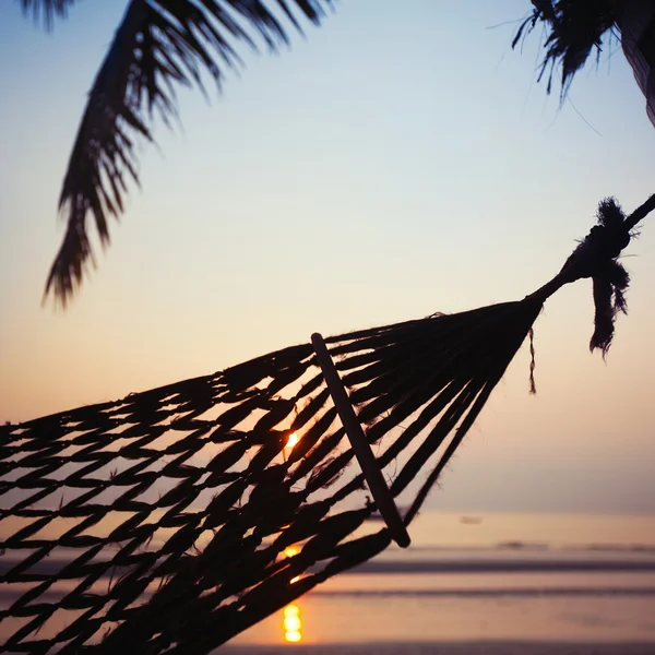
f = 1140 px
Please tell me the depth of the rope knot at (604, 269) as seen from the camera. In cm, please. 308
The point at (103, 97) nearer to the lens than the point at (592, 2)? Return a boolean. True
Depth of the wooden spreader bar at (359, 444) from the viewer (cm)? 279
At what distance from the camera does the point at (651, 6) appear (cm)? 313
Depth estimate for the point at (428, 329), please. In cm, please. 301
